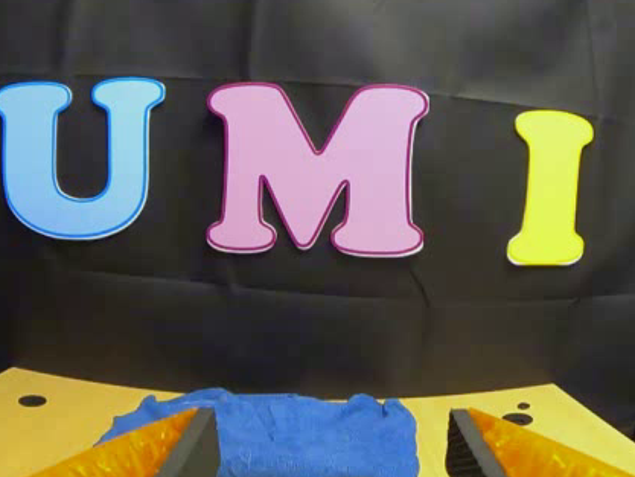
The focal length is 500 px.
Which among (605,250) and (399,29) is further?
(605,250)

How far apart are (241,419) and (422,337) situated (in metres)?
0.35

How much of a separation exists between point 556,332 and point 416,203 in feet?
1.33

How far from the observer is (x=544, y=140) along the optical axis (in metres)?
0.76

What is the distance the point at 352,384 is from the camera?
2.787 feet

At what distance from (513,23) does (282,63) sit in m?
0.41

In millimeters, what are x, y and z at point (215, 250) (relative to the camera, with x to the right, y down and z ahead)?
(-165, 24, 778)

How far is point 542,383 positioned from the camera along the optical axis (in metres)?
0.86

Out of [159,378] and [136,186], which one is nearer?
[136,186]

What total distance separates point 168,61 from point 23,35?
0.953ft

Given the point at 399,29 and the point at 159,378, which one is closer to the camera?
the point at 399,29

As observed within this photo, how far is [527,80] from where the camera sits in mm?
736

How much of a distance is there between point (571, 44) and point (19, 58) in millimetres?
988

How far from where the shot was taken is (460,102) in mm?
737

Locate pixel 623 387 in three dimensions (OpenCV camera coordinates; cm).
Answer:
(65.4, 38.3, 86.4)

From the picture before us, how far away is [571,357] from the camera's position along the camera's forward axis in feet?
2.79

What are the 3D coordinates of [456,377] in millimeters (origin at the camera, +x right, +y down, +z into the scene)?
(254, 296, 852)

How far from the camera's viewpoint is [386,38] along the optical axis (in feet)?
2.35

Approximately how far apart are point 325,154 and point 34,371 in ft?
2.46

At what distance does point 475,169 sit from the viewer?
2.483 ft

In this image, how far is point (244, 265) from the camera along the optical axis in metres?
0.79
